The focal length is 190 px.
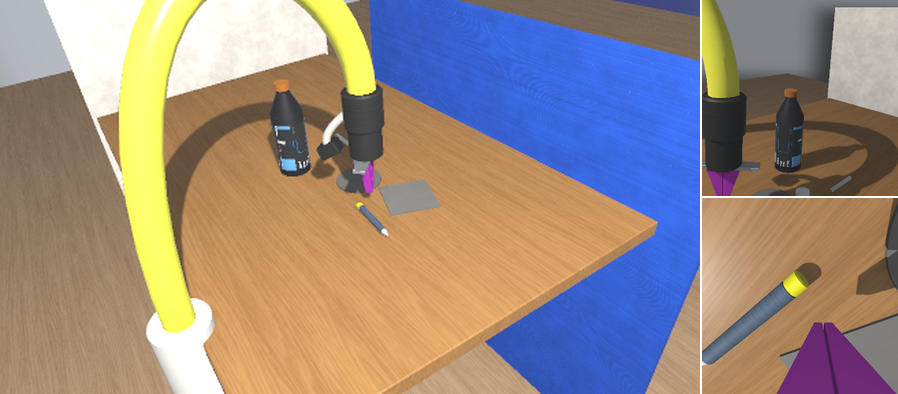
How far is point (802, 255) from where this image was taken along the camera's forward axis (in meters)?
0.108

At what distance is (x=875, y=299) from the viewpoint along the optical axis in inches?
4.65

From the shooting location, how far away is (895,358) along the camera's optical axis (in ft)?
0.440

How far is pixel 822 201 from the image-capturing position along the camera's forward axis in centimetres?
9.7

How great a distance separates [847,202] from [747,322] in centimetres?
8.4

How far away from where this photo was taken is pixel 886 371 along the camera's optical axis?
140 mm

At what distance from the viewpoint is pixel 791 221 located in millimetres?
101

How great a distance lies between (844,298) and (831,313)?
1.3 cm

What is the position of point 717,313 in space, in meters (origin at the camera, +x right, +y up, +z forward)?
(-0.055, -0.012, 0.126)

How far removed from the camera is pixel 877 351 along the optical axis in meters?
0.132

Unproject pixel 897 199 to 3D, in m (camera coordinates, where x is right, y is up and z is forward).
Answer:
(0.047, 0.046, 0.095)

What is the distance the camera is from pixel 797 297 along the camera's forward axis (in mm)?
119

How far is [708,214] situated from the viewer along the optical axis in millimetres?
101

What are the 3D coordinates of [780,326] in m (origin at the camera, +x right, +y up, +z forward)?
(-0.013, -0.021, 0.129)
